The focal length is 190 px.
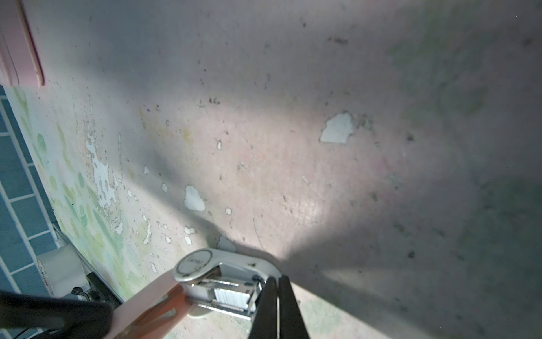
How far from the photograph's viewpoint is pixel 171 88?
10.6 centimetres

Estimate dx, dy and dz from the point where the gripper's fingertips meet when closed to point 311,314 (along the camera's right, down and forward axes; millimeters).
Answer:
(20, 17, 6)

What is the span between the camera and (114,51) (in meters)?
0.124

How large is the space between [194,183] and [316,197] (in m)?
0.079

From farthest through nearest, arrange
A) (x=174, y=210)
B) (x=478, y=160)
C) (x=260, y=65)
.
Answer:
(x=174, y=210) > (x=260, y=65) > (x=478, y=160)

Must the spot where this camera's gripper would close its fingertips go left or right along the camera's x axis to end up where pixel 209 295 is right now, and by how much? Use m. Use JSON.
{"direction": "left", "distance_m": 0.034}

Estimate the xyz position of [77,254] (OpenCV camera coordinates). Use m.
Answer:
(-0.420, 0.151, 0.402)

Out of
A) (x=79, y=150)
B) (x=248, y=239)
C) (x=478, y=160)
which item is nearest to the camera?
(x=478, y=160)

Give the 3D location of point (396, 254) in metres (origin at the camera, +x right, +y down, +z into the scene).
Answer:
(0.044, 0.026, 0.070)

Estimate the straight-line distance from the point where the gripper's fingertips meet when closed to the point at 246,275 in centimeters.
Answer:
1.5

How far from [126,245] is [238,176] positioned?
215mm

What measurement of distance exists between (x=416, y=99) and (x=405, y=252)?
0.048 m

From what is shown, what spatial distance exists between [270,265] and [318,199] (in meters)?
0.048

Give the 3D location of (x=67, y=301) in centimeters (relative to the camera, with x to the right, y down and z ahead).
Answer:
(-9.4, 5.2, 8.5)

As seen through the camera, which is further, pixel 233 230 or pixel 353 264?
pixel 233 230

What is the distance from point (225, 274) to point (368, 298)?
0.069 metres

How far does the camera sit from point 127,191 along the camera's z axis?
0.584ft

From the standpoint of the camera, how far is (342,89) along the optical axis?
0.064 metres

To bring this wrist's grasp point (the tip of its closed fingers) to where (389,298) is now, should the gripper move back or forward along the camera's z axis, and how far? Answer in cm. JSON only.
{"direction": "back", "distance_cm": 1.9}

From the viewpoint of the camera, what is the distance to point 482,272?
0.190 feet

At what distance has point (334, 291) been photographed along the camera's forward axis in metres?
0.089

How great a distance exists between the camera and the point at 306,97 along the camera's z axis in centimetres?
7.0

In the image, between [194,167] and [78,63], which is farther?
[78,63]

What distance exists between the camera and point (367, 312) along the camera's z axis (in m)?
0.083

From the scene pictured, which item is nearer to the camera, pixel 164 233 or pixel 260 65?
pixel 260 65

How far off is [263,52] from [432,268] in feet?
0.310

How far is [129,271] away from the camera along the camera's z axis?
9.70 inches
